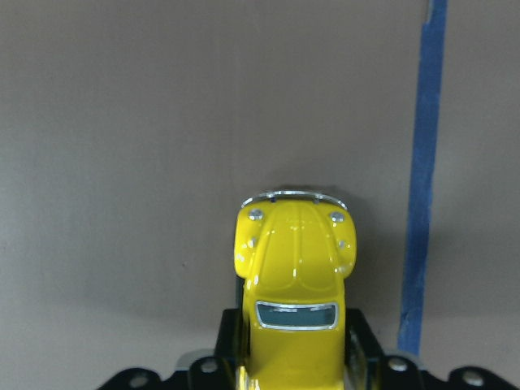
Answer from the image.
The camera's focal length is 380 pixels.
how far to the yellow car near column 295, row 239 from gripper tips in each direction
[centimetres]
right by 0.0 cm; up by 4.3 cm; back by 1.4 cm
